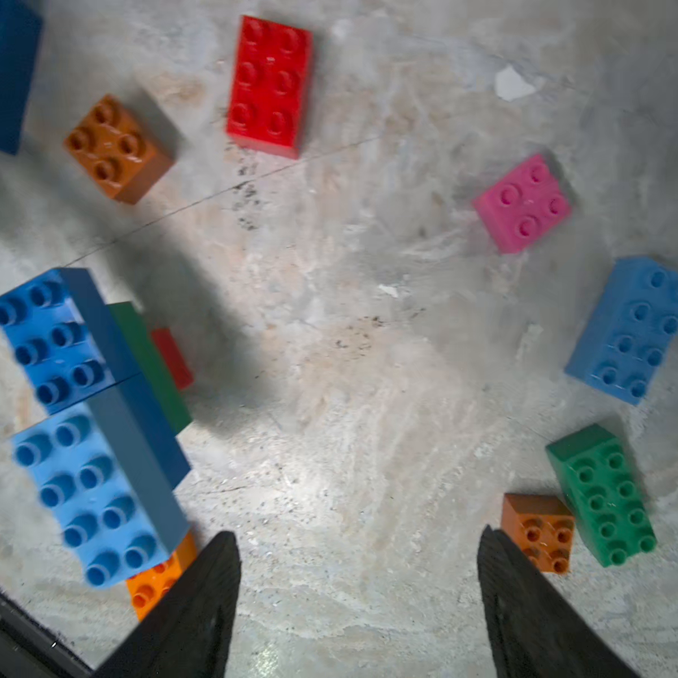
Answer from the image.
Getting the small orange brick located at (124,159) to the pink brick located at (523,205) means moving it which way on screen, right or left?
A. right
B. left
A. right
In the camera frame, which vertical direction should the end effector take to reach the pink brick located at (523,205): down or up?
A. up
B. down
A. up
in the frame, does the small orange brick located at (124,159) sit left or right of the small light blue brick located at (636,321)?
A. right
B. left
B. left
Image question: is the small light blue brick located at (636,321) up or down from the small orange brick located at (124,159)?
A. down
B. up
A. down
